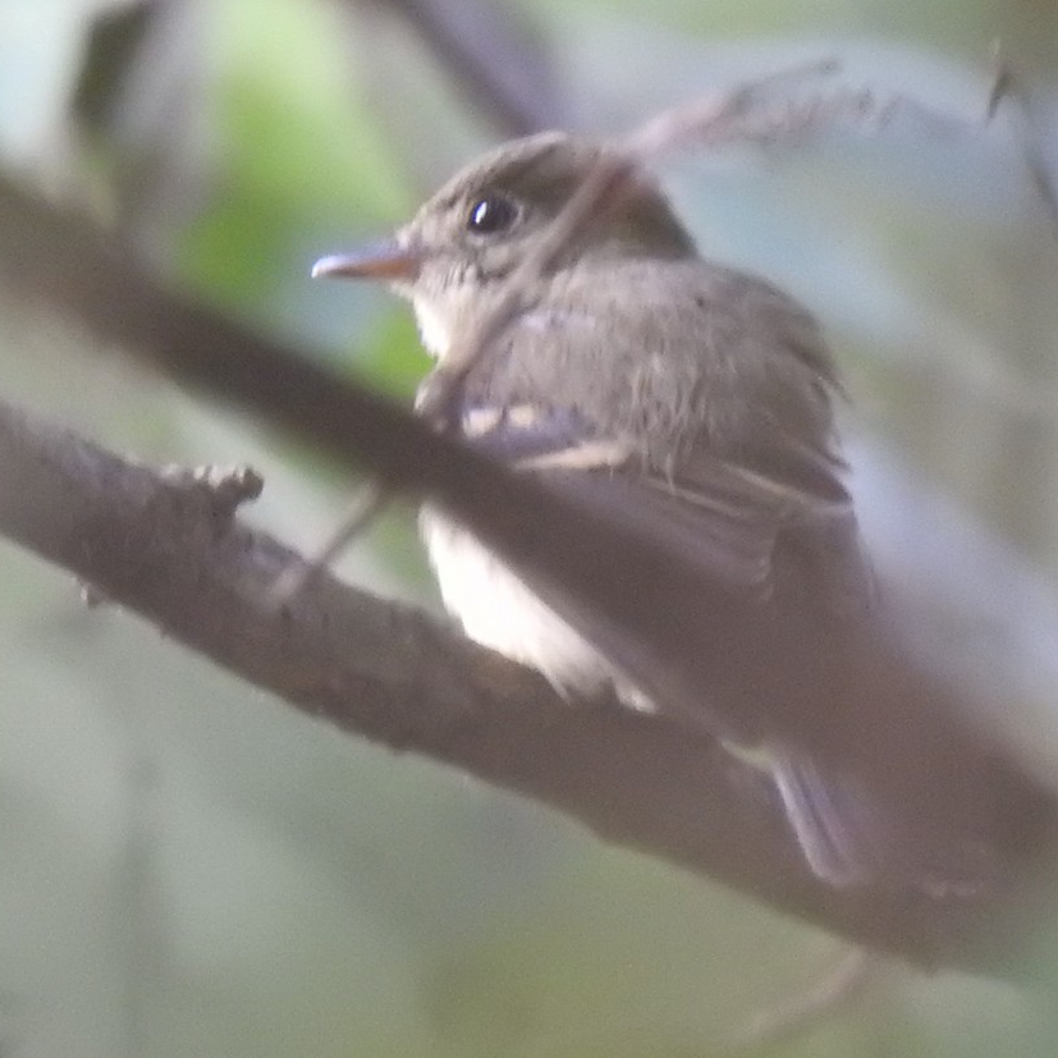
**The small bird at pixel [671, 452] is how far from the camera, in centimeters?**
Maybe 33.2 centimeters.

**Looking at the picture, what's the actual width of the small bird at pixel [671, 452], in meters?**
About 0.051 meters across.

